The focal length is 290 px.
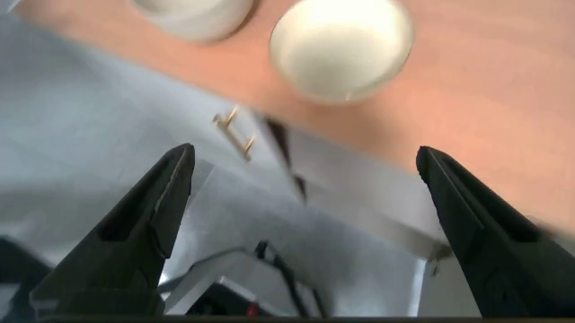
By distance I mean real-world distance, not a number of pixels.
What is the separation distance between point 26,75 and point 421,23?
61.7 centimetres

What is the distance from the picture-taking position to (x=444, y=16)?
33.5cm

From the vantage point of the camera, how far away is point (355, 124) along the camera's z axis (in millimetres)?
290

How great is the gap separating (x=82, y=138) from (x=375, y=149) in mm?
626

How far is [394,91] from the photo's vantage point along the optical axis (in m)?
0.30

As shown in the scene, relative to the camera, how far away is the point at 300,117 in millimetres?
302

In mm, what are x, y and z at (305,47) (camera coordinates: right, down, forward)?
(22, -131, 333)

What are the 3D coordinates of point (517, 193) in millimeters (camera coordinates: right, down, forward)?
(190, 26, 240)

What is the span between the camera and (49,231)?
0.68 m

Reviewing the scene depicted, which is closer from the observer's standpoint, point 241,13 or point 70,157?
point 241,13

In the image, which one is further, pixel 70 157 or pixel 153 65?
pixel 70 157

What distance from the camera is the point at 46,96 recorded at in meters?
0.53

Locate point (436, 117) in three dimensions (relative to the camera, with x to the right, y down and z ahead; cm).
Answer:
(14.3, -4.2, 28.0)

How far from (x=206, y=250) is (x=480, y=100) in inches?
40.13

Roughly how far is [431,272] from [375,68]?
0.72 metres

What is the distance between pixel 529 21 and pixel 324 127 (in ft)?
0.84

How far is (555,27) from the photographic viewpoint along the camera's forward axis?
1.012 feet

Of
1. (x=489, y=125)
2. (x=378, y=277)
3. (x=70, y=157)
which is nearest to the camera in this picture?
(x=489, y=125)

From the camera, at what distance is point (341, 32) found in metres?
0.33

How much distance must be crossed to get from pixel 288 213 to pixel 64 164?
674 millimetres

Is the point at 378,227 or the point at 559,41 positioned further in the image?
the point at 378,227

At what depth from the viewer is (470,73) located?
29.7 cm

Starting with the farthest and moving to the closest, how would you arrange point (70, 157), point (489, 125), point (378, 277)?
point (378, 277) > point (70, 157) > point (489, 125)
